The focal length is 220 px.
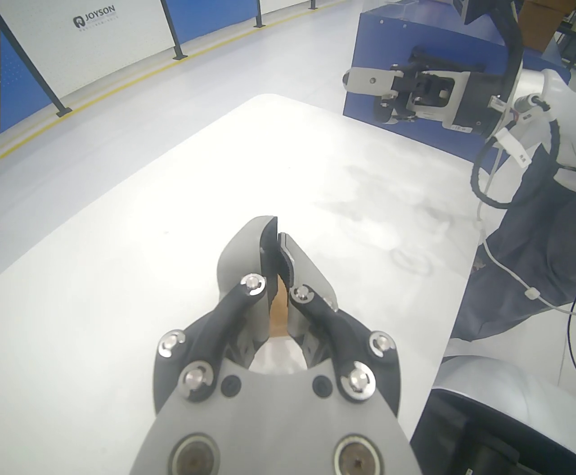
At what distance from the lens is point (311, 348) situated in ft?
0.282

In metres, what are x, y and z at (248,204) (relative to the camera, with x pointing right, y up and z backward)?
(-0.057, 0.057, -0.387)

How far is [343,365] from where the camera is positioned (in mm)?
64

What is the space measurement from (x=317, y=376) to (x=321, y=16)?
470.6cm

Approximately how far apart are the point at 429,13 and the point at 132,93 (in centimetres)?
272.9

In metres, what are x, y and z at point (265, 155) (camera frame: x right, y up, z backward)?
(-0.030, 0.171, -0.455)

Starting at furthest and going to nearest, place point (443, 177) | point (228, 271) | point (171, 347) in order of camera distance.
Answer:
point (443, 177), point (228, 271), point (171, 347)

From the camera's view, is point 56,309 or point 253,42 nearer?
point 56,309

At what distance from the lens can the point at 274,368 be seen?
0.806ft

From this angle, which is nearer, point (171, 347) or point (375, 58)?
point (171, 347)

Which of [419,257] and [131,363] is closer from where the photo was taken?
[131,363]

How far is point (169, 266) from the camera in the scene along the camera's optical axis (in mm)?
329

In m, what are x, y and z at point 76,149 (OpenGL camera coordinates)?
(-1.735, 0.747, -1.722)

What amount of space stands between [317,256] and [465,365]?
0.538m

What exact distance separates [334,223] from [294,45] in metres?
3.211

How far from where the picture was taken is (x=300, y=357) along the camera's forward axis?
250mm

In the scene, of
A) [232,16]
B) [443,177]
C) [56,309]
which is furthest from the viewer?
[232,16]

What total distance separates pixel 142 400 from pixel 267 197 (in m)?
0.335

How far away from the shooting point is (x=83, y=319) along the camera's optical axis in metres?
0.289

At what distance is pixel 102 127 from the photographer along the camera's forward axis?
72.94 inches

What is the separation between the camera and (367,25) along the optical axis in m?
0.432

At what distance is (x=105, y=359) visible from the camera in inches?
10.23

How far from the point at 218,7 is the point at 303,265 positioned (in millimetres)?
3749
